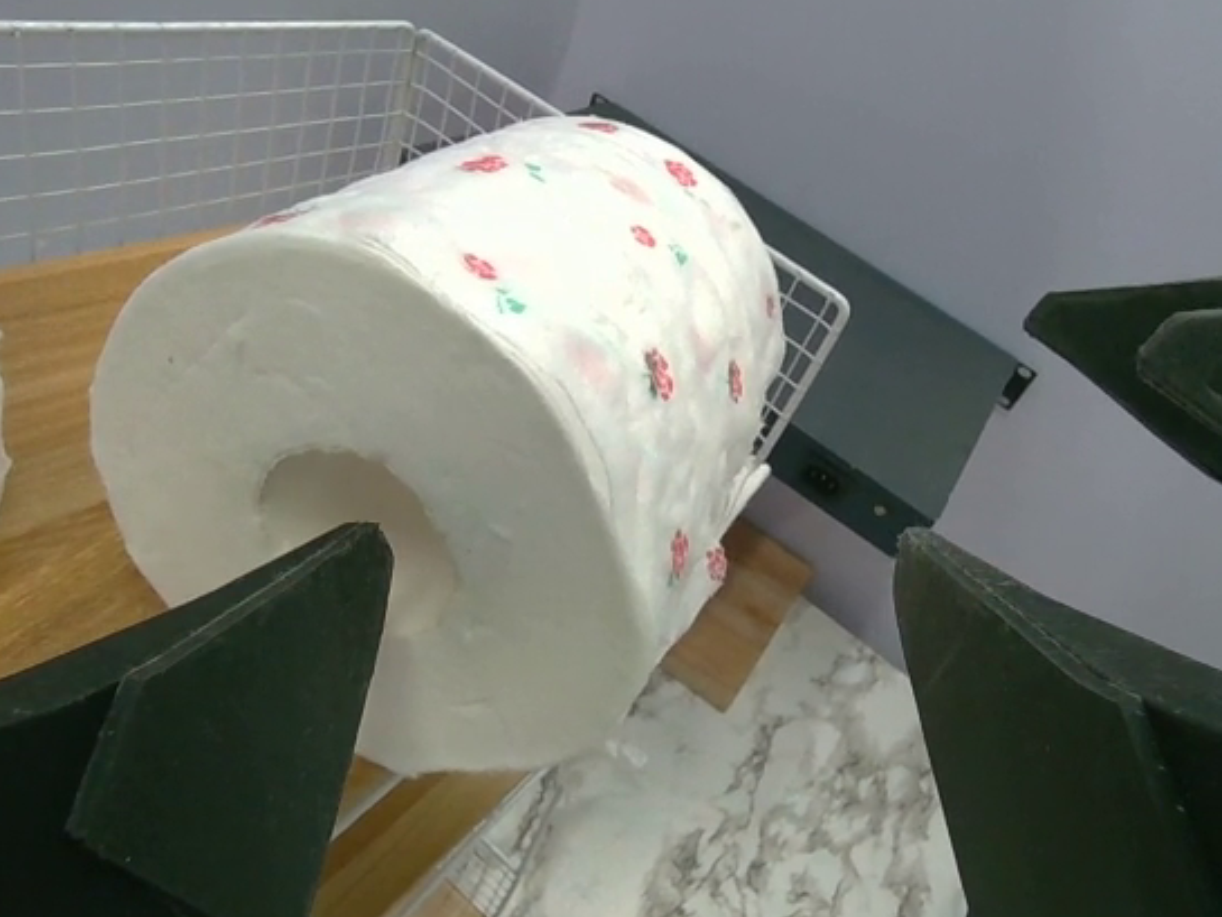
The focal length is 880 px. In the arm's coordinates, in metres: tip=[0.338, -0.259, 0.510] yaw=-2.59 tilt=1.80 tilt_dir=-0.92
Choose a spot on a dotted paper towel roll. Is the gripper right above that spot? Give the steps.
Dotted paper towel roll: pixel (498, 350)
Where the gripper would land: (629, 551)
Offset right in the image ≈ -0.031 m
Offset up in the image ≈ -0.001 m
Image right, in the arm's axes = (cos(yaw), sin(yaw)) = (cos(-2.59), sin(-2.59)) = (-0.852, -0.524)
Image up, in the arm's axes = (-sin(yaw), cos(yaw)) = (0.524, -0.852)
Move = offset right · image right + offset up · image up = -0.031 · (-0.852, -0.524) + (-0.001) · (0.524, -0.852) = (0.026, 0.017) m
New position = tip + move = (0.338, -0.259) + (0.026, 0.017) = (0.364, -0.242) m
Length of the move = √(0.026² + 0.017²) = 0.031 m
Lined up (within 0.02 m)? 0.031 ≥ 0.02, so no
